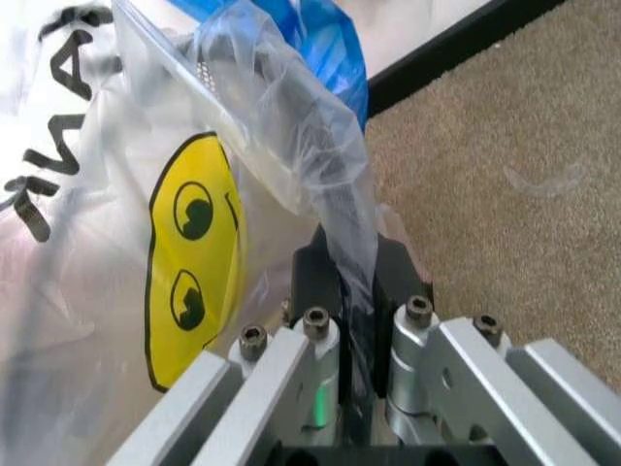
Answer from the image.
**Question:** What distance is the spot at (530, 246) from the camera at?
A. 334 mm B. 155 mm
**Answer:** A. 334 mm

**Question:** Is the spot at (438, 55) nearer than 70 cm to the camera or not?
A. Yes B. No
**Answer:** A. Yes

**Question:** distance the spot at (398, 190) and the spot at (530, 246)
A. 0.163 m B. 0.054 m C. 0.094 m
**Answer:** A. 0.163 m

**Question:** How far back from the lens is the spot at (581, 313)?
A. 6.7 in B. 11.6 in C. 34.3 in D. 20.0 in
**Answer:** B. 11.6 in

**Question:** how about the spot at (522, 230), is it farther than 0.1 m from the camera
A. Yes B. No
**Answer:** A. Yes

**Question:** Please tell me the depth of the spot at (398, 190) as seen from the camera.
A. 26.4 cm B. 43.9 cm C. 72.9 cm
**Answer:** B. 43.9 cm

